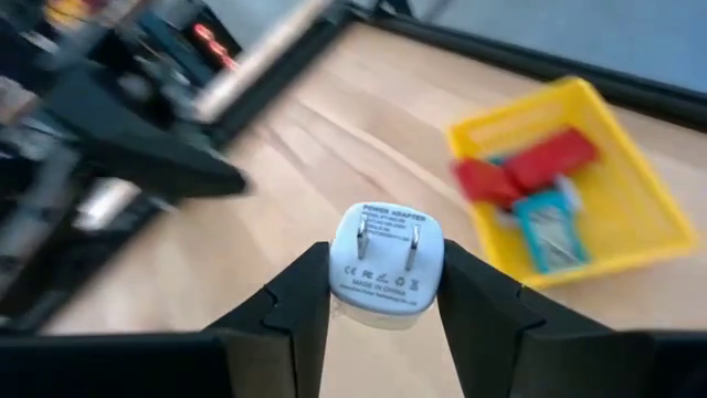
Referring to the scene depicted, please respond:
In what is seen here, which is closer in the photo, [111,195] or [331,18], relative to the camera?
[331,18]

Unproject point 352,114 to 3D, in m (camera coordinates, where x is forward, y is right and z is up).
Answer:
(0.471, 0.001, 0.108)

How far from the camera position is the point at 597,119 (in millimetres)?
270

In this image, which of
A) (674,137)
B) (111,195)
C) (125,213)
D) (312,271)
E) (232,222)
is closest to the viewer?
(312,271)

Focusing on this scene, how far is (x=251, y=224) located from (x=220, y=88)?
0.33 m

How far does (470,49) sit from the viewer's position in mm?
420

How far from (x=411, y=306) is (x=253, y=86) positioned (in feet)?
1.88

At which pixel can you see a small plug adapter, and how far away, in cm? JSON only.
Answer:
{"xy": [387, 257], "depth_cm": 9.5}

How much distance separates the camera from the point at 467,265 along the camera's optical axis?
8.6 cm

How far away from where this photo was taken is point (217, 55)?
2.18m

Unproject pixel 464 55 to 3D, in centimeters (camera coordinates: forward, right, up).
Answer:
(43.4, 13.6, 17.1)

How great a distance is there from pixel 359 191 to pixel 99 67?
28.4 cm

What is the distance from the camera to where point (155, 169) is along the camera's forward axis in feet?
0.44

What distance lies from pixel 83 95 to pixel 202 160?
0.181 feet

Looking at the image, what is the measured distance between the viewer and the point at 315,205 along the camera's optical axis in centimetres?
42.0

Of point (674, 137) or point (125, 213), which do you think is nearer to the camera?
point (674, 137)

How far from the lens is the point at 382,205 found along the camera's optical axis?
0.10 metres

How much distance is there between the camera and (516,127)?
31.3 centimetres
